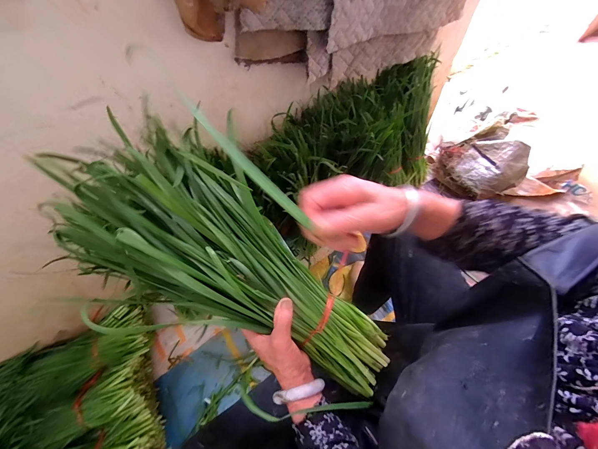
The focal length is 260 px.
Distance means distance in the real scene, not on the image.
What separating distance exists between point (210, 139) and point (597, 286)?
679 mm

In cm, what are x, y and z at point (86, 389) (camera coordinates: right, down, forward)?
(-56.1, 43.7, 69.9)

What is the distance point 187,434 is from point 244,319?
0.636 meters

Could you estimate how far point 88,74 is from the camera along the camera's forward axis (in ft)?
1.447

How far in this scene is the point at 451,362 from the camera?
10.71 inches

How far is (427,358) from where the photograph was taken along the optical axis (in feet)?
0.975

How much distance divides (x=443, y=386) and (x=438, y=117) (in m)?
1.562

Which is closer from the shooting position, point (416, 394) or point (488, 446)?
point (488, 446)

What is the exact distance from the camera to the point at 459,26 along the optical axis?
0.803m

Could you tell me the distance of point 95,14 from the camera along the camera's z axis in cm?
39.7

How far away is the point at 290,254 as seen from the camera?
382 mm

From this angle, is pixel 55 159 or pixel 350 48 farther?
pixel 350 48

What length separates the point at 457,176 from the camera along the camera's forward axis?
42.42 inches

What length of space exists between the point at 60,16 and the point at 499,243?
0.672 m

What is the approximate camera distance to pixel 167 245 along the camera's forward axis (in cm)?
33.1

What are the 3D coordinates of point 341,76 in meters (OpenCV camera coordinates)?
(0.112, -0.389, 0.694)

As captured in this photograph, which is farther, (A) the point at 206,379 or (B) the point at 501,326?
(A) the point at 206,379

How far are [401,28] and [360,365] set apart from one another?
2.418 feet

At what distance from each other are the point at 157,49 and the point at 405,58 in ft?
2.025

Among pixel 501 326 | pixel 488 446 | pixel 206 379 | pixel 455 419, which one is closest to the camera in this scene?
pixel 488 446

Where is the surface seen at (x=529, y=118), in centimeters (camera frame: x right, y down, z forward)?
(118.2, -54.4, 135.6)

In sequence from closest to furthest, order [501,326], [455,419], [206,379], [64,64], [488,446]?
1. [488,446]
2. [455,419]
3. [501,326]
4. [64,64]
5. [206,379]

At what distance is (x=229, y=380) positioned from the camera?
78.9cm
